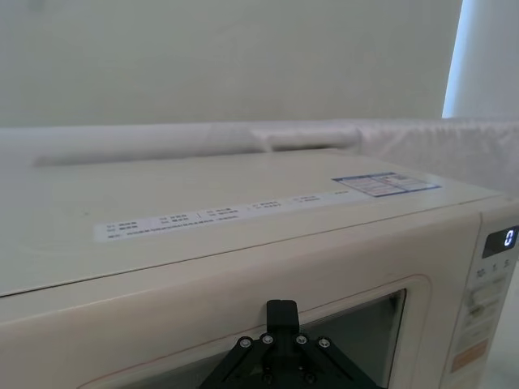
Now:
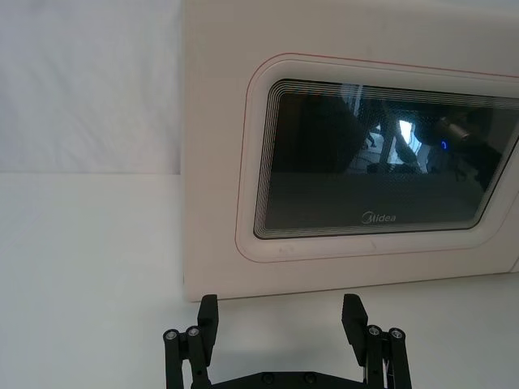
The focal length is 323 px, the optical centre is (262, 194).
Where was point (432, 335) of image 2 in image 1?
out of view
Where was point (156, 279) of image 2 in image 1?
out of view
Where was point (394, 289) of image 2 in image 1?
out of view
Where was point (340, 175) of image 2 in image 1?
out of view
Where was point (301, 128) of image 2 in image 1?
out of view
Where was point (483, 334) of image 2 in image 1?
out of view
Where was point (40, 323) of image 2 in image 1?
out of view
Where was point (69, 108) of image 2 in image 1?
out of view
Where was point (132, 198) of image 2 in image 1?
out of view
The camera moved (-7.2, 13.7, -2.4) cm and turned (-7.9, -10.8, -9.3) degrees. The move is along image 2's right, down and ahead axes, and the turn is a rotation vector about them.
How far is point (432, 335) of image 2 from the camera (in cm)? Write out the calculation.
In image 1: out of view, so can't triangulate
Depth ≈ 27.1 cm
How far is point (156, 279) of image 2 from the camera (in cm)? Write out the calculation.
In image 1: out of view, so can't triangulate
Depth ≈ 30.9 cm
